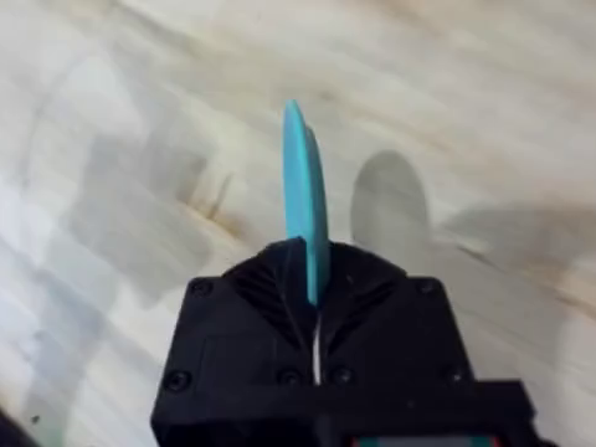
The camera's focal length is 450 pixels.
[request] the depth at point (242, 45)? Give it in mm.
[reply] 411 mm
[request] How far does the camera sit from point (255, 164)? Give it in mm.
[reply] 404 mm
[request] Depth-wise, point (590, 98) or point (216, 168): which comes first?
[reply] Point (590, 98)
